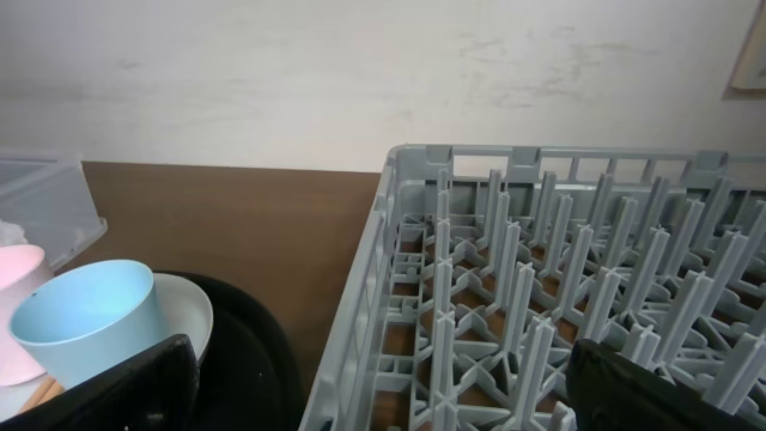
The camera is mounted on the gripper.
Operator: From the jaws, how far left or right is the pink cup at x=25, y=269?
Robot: Left: 26.3 cm.
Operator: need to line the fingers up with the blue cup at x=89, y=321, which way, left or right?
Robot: Left.
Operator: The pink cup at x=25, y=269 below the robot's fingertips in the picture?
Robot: No.
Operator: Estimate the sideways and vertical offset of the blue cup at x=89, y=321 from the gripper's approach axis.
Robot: Left: 20.1 cm, then down: 10.6 cm.
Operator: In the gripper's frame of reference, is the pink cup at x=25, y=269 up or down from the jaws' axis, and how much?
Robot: Down: 8.4 cm.
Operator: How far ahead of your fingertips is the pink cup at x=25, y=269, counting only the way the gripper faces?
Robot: 16.8 cm.
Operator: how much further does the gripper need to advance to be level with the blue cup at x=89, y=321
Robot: 13.8 cm.
